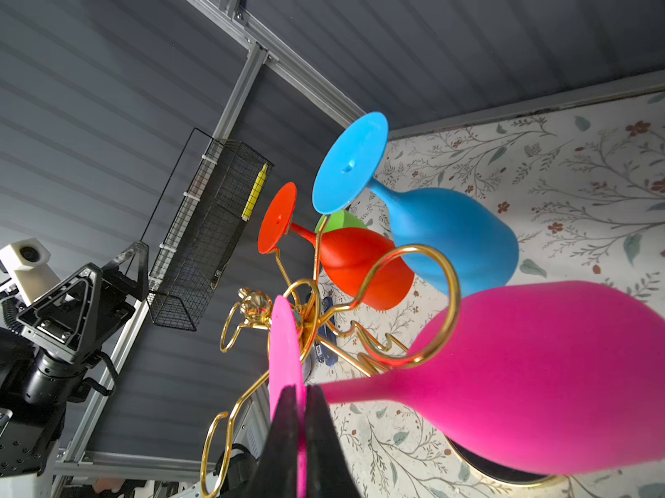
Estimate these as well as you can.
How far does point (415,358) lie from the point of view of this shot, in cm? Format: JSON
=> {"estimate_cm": 12.4}
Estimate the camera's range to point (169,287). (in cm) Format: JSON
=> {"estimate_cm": 63.0}
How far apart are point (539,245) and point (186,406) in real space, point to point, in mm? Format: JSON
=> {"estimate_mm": 844}
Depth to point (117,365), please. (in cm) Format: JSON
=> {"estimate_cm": 60.7}
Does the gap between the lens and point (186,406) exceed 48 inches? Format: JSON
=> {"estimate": false}
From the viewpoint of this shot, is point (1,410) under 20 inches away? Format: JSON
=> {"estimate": true}
